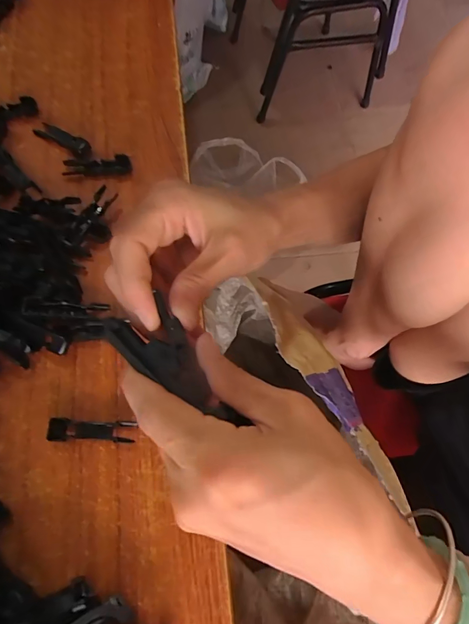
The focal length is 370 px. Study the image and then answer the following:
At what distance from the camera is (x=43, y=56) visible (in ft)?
1.203

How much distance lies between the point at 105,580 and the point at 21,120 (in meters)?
0.371

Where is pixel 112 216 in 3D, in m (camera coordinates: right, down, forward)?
(-0.100, -0.078, 0.301)

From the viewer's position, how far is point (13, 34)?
37.4 cm

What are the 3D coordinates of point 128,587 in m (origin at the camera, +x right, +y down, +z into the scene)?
(-0.062, 0.163, 0.216)

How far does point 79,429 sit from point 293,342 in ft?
0.577

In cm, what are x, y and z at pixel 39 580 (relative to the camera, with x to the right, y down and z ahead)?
(-11.5, 15.8, 21.6)

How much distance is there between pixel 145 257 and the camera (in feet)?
0.566

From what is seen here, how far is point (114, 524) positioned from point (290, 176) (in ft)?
2.502

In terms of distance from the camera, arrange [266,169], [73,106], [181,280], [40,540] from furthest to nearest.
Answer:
[266,169] → [73,106] → [40,540] → [181,280]

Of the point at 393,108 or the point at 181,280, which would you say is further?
the point at 393,108

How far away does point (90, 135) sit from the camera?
32.7 cm

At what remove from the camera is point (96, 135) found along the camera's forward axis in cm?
32.8

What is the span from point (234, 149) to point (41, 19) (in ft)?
1.468

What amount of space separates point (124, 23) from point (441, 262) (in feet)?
1.350

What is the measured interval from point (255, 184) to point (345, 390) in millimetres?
621

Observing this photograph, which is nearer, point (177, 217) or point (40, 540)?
point (177, 217)

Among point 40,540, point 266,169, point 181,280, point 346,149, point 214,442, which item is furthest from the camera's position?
point 346,149

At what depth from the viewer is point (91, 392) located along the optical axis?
0.835 ft

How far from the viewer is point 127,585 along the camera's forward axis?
217 millimetres

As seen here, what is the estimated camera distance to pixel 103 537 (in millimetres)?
225

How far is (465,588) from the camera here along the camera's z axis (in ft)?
0.482

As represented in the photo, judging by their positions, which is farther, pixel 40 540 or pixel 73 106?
pixel 73 106
